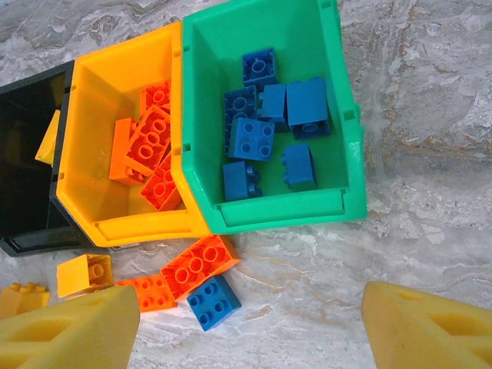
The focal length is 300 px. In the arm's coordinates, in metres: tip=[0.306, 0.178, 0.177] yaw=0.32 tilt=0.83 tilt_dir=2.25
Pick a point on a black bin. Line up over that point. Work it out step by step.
Black bin: at (31, 154)
Where the gripper would land: (324, 289)
Offset right in the picture ~ -0.317 m
Offset up in the picture ~ 0.153 m
Picture right, in the arm's axes = (cos(yaw), sin(yaw)) = (cos(0.32), sin(0.32)) = (0.949, 0.315)
Picture up, in the arm's axes = (-sin(yaw), cos(yaw)) = (-0.315, 0.949)
Move = offset right * picture right + offset up * picture up = -0.317 * (0.949, 0.315) + 0.153 * (-0.315, 0.949) = (-0.349, 0.045) m
New position = tip + move = (0.306, 0.178) + (-0.349, 0.045) = (-0.043, 0.223) m
Distance to move = sqrt((-0.349)**2 + 0.045**2) = 0.352 m
Already lined up (within 0.02 m)? 0.352 >= 0.02, so no
